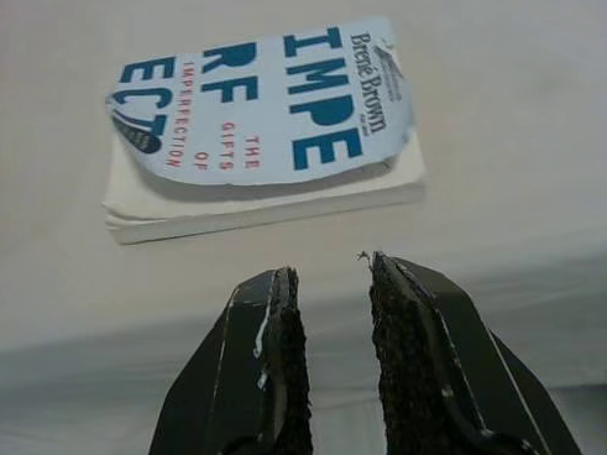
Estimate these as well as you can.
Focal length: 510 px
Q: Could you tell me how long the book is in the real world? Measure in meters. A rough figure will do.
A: It's 0.20 m long.
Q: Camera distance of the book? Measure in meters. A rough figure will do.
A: Looks like 0.31 m.
